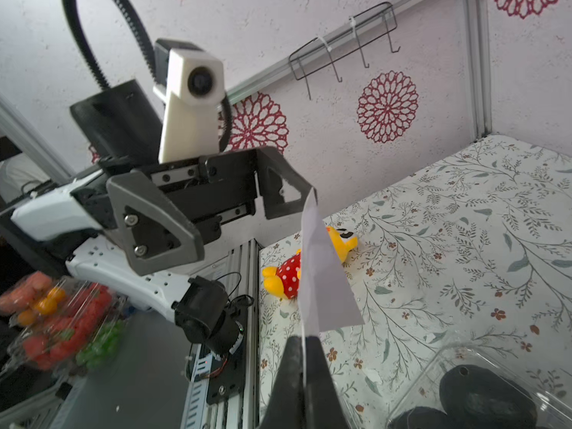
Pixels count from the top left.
Give the depth of the spot at x=427, y=68 relative to the camera. Measure in millimeters. Number only.
623
Between the spot at x=231, y=11 and the spot at x=475, y=418, how far is it? Measure in millimeters. Number only.
721
Do you think the spot at x=231, y=11 or the spot at x=175, y=138 is closer to the camera?
spot at x=175, y=138
Find the depth of the spot at x=182, y=201. Measure in millimeters. Number only.
184
what is distance of the spot at x=432, y=421 to the camera
Measure in millimeters. Number only.
246
For the spot at x=185, y=291 and the spot at x=475, y=418, how much farther from the camera is the first? Measure in millimeters. Number only.
212
